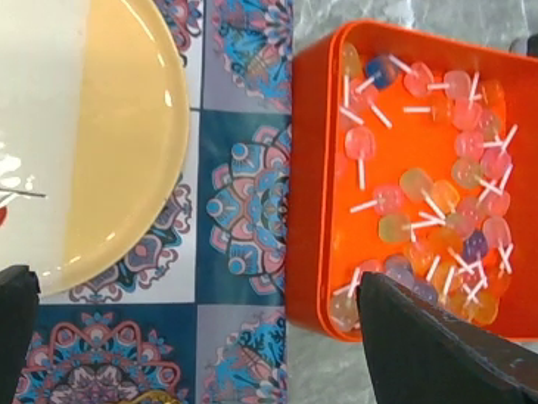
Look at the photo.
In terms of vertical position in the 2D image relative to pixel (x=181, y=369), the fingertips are further up.
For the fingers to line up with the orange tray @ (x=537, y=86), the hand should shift 0.225 metres right.
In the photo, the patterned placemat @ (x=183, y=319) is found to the left of the gripper.
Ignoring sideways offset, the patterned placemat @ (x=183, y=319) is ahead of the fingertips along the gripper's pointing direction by 0.089 metres.
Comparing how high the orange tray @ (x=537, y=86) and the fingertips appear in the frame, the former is higher.
